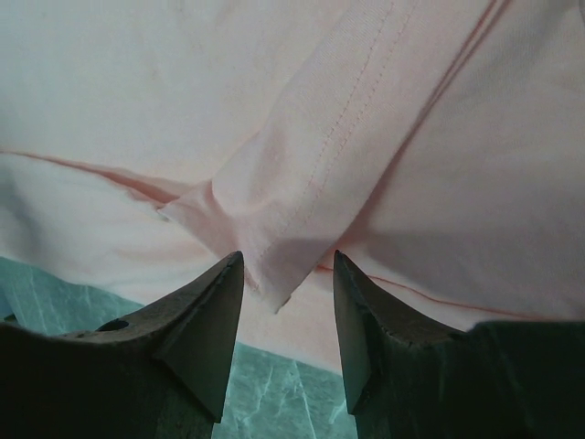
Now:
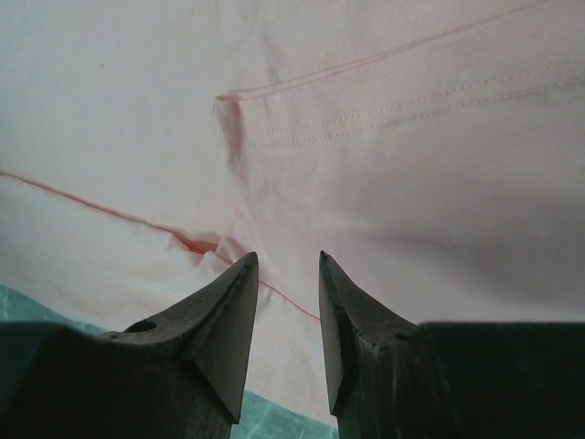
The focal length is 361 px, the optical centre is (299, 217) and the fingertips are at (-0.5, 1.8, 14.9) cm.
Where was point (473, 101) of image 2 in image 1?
out of view
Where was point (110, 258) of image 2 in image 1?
[86, 214]
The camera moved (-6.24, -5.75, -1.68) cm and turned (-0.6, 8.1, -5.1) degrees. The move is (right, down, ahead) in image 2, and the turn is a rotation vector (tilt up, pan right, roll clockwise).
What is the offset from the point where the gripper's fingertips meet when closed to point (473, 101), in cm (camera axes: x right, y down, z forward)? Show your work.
Match in image 1: out of view, so can't triangulate
Depth ≈ 14.0 cm
Right of the camera = (x − centre x) × depth / focal length = (473 − 299) × 14.0 / 361 = 6.7 cm
Down from the camera = (y − centre y) × depth / focal length = (101 − 217) × 14.0 / 361 = -4.5 cm
Offset = (right, down, depth) − fingertips = (6.7, -4.5, 14.0) − (-0.5, 1.8, 14.9) = (7.2, -6.3, -0.9) cm
Would the fingertips close on that exact spot? no
